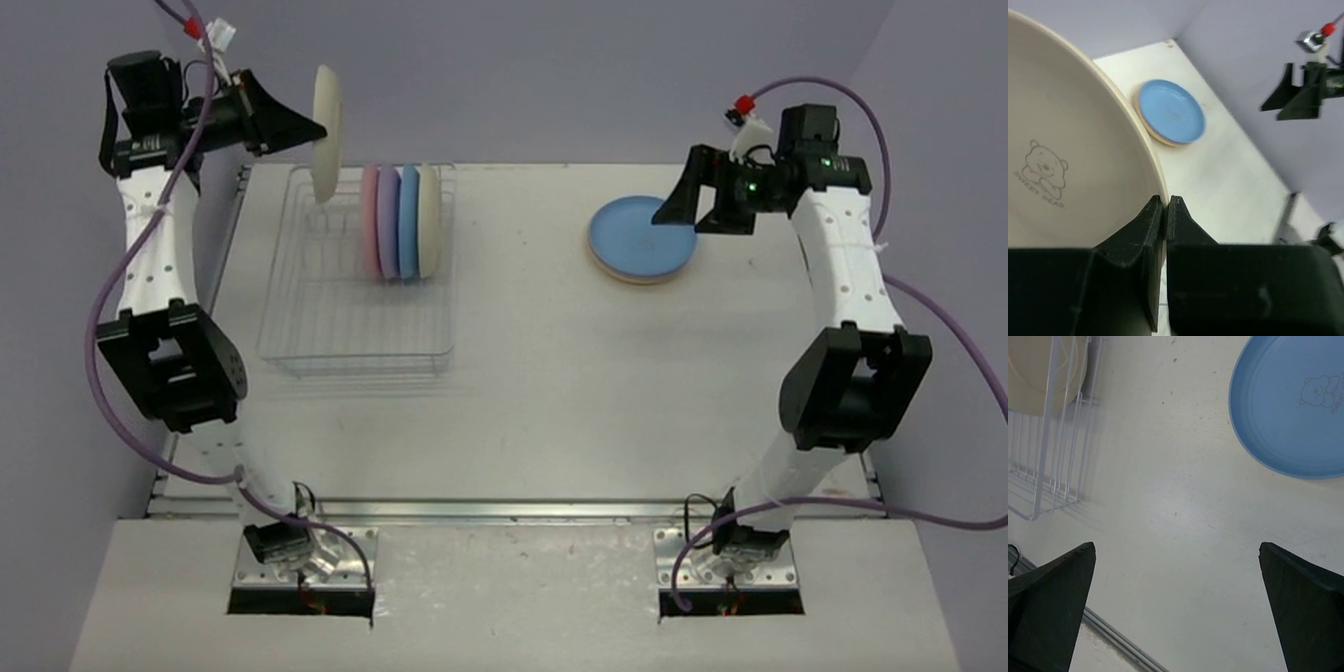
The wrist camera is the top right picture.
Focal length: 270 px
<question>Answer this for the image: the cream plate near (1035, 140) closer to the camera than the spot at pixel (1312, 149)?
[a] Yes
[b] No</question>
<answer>a</answer>
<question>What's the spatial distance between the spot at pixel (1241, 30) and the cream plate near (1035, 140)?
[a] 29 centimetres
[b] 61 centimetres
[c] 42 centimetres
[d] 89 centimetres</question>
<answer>d</answer>
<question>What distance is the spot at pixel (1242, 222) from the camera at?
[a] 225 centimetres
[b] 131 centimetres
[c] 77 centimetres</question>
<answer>c</answer>
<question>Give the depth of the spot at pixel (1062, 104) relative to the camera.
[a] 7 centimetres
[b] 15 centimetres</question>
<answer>b</answer>
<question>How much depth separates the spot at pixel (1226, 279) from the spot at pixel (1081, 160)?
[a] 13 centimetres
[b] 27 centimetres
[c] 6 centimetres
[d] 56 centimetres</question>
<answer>a</answer>
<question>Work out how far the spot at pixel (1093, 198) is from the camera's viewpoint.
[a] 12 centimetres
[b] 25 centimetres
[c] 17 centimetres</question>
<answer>c</answer>
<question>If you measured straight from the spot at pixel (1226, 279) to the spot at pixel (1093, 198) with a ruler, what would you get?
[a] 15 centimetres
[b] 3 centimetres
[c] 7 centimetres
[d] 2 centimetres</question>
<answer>a</answer>
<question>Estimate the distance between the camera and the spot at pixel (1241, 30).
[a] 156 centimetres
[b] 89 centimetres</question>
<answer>b</answer>
